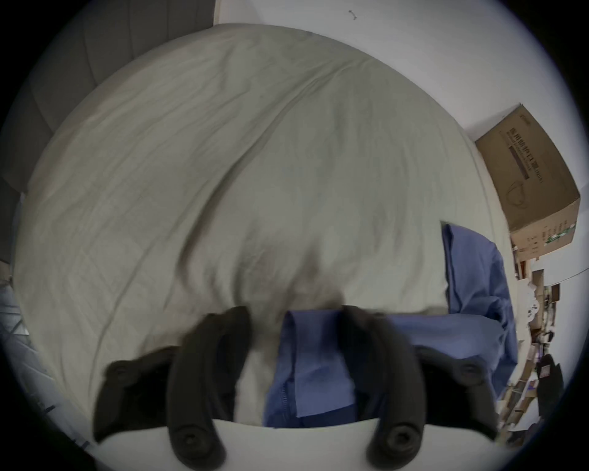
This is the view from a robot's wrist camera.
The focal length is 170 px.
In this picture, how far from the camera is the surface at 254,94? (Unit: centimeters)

approx. 14.7 centimeters

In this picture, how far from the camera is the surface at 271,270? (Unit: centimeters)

approx. 10.5 centimeters

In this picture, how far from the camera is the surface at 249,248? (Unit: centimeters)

approx. 10.5 centimeters

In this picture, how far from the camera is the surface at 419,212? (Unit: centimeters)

approx. 15.4 centimeters

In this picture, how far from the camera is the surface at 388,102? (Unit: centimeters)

approx. 22.9 centimeters

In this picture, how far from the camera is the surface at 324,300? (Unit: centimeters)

approx. 10.7 centimeters

